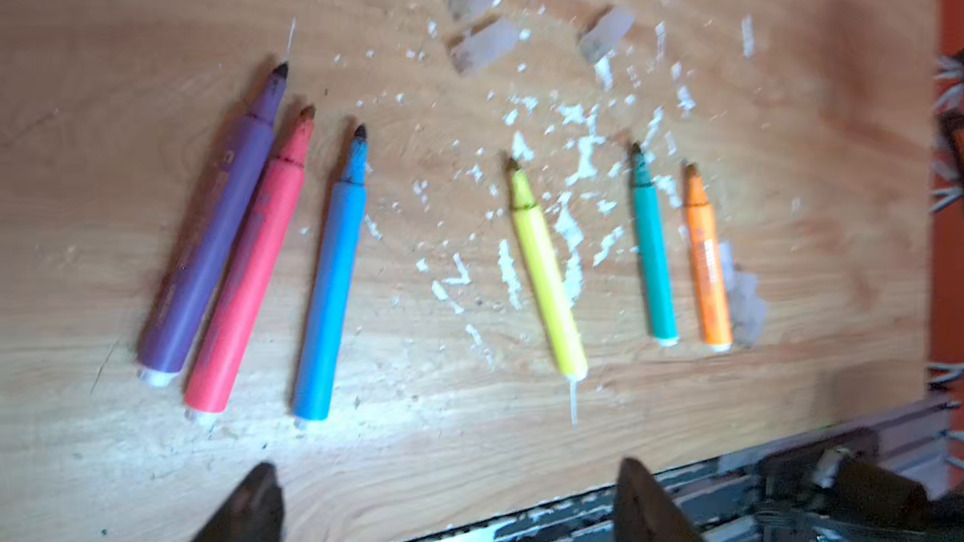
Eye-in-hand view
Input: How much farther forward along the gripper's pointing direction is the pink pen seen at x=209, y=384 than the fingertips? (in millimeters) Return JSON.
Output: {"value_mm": 84}
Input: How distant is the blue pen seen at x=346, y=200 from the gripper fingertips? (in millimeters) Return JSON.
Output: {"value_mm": 144}
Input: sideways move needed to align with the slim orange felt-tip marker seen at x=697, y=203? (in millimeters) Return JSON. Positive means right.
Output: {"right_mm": 179}
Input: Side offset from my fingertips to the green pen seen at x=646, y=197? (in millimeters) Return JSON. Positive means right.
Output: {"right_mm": 133}
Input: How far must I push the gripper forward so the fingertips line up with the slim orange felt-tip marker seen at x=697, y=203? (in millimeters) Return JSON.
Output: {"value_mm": 246}
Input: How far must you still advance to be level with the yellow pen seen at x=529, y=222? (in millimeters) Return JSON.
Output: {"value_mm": 176}
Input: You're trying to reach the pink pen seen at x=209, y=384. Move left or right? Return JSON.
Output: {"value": "left"}
